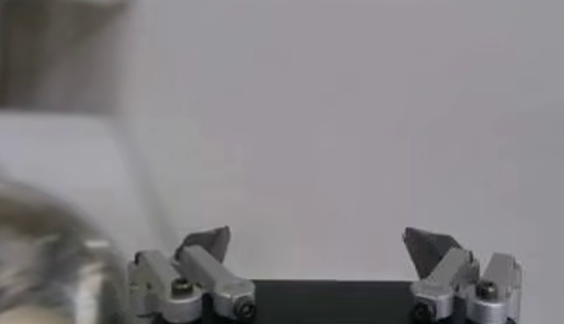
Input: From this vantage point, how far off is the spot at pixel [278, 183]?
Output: The range from the camera to the spot at pixel [278, 183] is 51.1 cm.
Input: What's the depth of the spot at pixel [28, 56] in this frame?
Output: The spot at pixel [28, 56] appears at a camera distance of 145.2 cm.
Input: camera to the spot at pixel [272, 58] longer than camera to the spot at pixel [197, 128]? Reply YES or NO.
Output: NO
